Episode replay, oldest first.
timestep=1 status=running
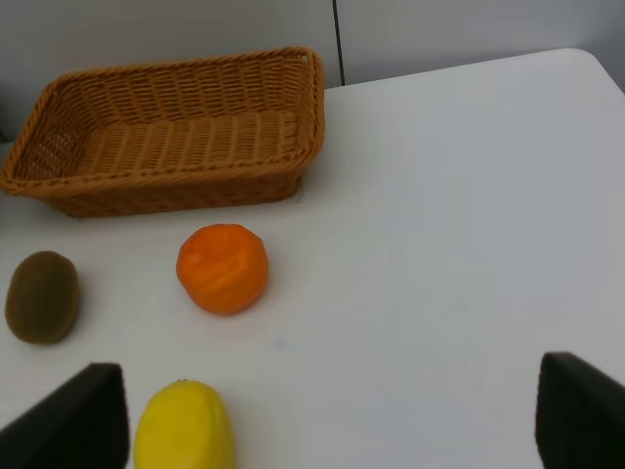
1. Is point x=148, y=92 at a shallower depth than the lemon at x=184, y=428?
No
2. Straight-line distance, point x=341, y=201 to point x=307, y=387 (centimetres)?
Around 19.3 centimetres.
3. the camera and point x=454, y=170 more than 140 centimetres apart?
No
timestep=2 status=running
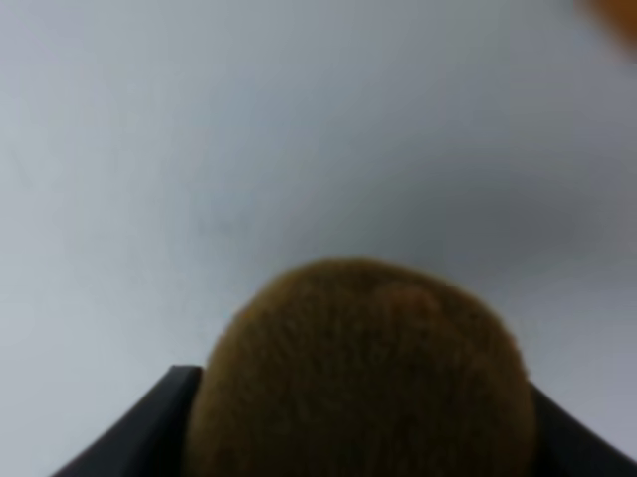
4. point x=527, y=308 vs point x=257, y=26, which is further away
That would be point x=527, y=308.
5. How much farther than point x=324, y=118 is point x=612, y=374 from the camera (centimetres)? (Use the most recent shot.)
Something like 2.6 centimetres.
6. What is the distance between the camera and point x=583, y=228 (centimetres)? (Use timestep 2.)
16.1 centimetres from the camera.
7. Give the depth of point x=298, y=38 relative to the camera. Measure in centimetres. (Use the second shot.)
I'd estimate 14.3 centimetres.
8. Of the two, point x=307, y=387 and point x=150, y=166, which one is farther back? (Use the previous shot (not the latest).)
Point x=150, y=166, by depth.
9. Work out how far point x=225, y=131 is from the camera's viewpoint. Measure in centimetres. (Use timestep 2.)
It's about 15.1 centimetres away.
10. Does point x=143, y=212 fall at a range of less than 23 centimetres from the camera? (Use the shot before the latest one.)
No
